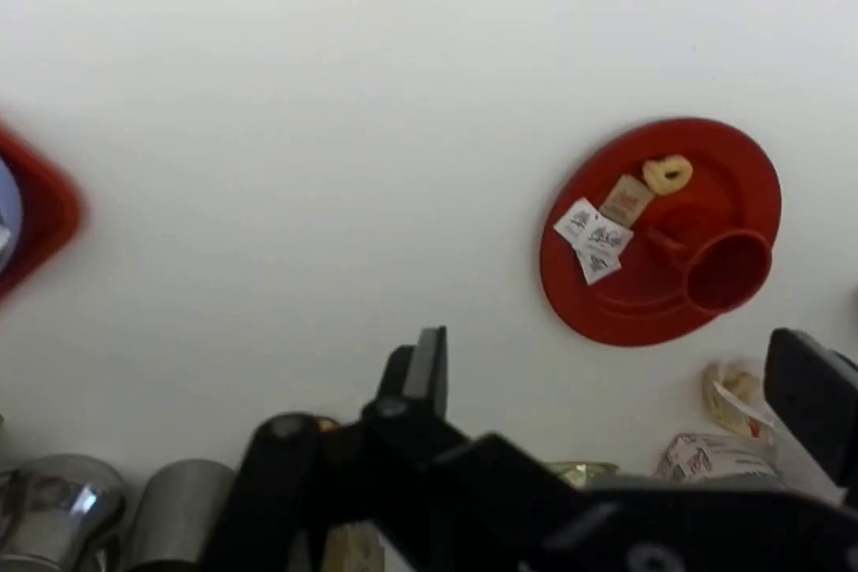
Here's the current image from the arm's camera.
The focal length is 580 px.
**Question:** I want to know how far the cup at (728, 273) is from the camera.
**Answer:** roughly 60.3 cm

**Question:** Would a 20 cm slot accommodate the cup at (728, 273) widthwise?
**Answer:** yes

